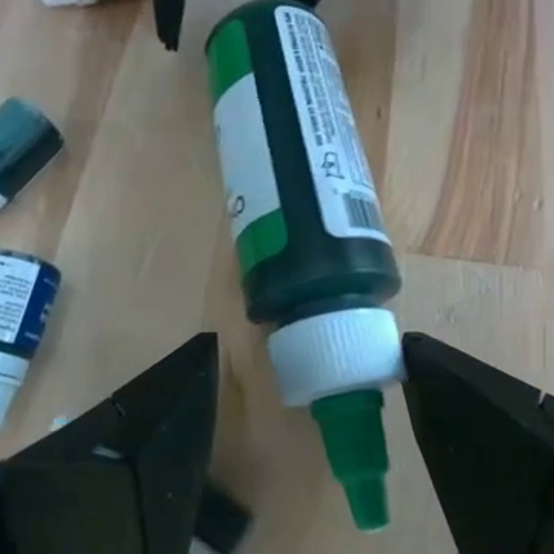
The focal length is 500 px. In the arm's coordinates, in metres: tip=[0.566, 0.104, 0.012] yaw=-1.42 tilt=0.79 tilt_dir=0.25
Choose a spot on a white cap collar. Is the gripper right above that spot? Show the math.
White cap collar: pixel (340, 353)
Spot straight below the gripper: (321, 359)
Offset right in the image ~ 0.004 m
Offset up in the image ~ -0.003 m
Image right, in the arm's axes = (cos(yaw), sin(yaw)) = (cos(-1.42), sin(-1.42)) = (0.150, -0.989)
Image up, in the arm's axes = (-sin(yaw), cos(yaw)) = (0.989, 0.150)
Move = offset right * image right + offset up * image up = 0.004 * (0.150, -0.989) + (-0.003) * (0.989, 0.150) = (-0.002, -0.004) m
Goal = tip + move = (0.566, 0.104) + (-0.002, -0.004) = (0.564, 0.100) m
Length of the move = sqrt((-0.002)**2 + (-0.004)**2) = 0.004 m
Lined up (within 0.02 m)? 0.004 < 0.02, so yes
